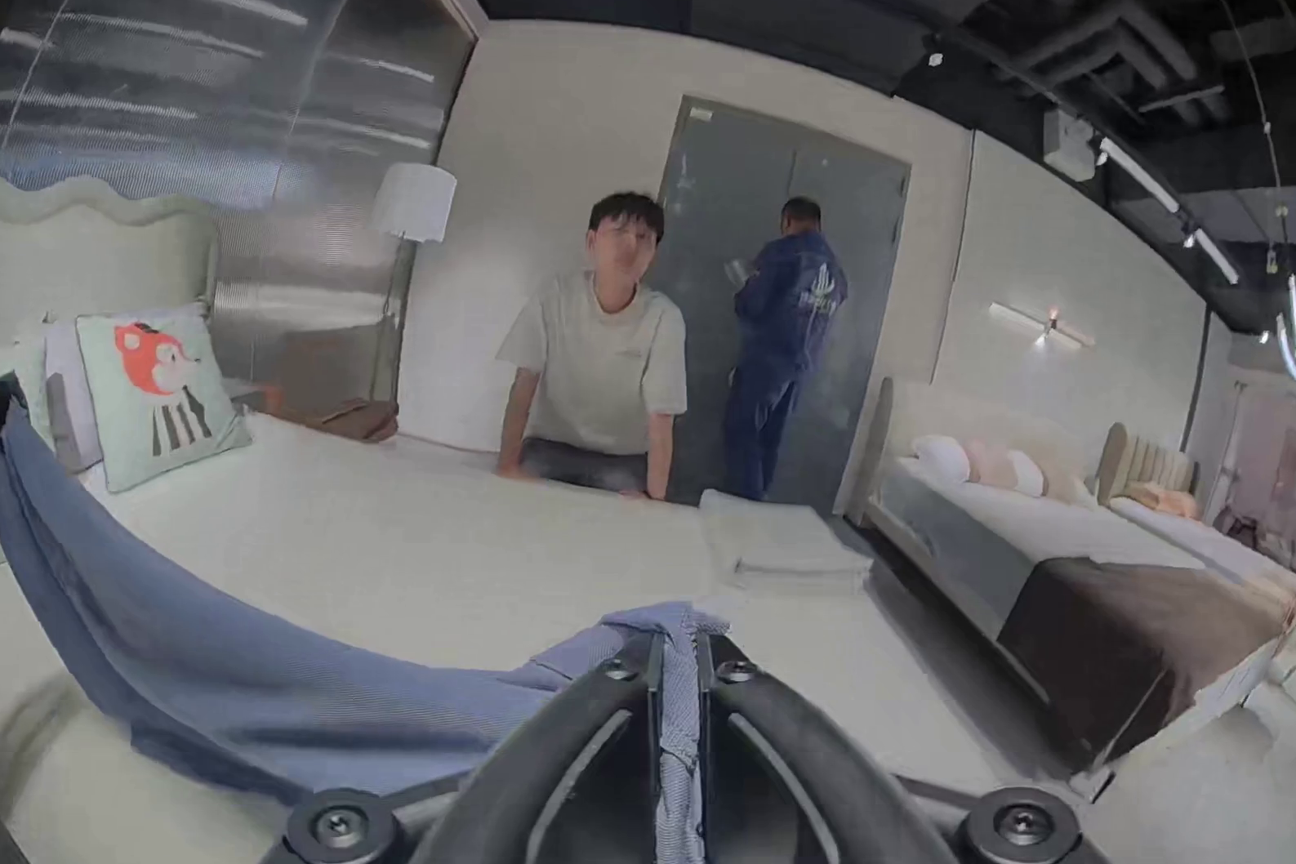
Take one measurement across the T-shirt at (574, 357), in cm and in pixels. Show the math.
Actual size: about 49.0 cm
Edge pixels: (504, 340), (685, 384)
Size in pixels = sqrt((685 - 504)^2 + (384 - 340)^2) = 186 px
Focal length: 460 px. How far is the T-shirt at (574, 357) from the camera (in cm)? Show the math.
Depth = focal length * actual size / size in pixels = 460 * 49.0 / 186 = 121.2 cm
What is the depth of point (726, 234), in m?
2.39
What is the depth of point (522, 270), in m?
2.31
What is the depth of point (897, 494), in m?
2.32
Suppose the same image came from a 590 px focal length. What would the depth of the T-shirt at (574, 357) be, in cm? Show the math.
Depth = focal length * actual size / size in pixels = 590 * 49.0 / 186 = 155.4 cm
